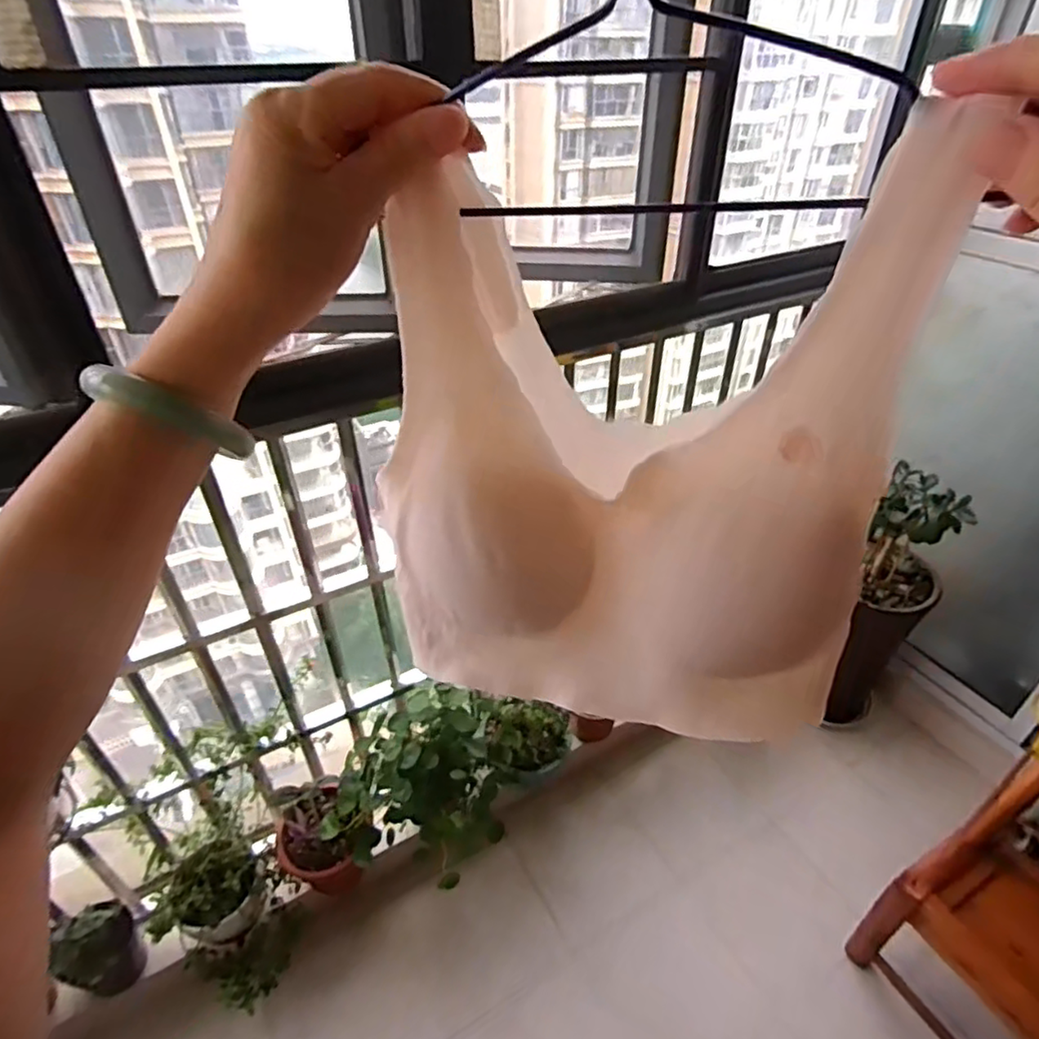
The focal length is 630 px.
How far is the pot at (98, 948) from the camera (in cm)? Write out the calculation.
Edge pixels: (102, 901), (102, 997)
Actual size ≈ 17.9 cm
Size in pixels = 997 - 901 = 96 px
Distance from the camera = focal length * actual size / size in pixels = 630 * 17.9 / 96 = 117.5 cm
